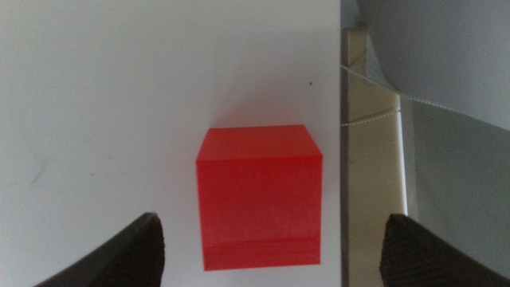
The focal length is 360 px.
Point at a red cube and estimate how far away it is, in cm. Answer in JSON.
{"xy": [259, 195], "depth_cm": 14.4}
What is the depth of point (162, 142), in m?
0.187
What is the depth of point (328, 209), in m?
0.199
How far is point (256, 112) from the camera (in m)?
0.183
